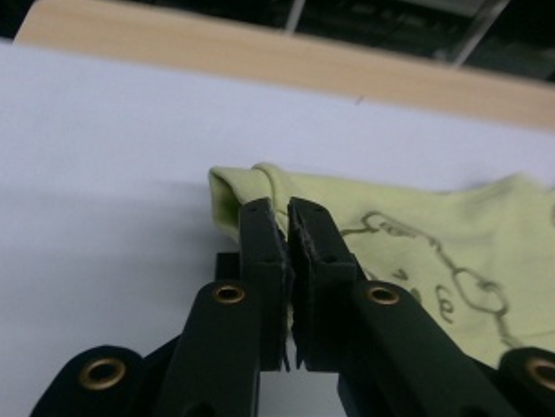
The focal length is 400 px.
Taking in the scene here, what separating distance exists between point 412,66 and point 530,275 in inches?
8.09

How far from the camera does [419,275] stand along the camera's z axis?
0.553 feet

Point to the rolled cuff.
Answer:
[232,193]

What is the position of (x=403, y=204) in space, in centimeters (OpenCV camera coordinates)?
(5.8, -0.2, 19.0)

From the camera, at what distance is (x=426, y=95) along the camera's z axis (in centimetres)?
31.0

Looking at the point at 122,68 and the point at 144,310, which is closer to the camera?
the point at 144,310

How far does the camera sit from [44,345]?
0.12 meters

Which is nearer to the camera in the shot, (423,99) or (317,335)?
(317,335)

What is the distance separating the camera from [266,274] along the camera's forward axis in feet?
0.25

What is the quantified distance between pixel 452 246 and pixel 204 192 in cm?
11.3

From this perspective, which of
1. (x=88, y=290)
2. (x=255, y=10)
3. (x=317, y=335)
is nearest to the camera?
(x=317, y=335)

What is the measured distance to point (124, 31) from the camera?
25.1 centimetres

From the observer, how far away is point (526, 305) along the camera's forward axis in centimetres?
17.7

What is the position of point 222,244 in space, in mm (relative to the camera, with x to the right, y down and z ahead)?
(-22, 14, 156)

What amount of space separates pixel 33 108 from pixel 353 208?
150mm

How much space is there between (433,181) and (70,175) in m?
0.18

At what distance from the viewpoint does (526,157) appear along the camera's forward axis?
258mm

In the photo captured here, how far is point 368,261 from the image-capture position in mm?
166
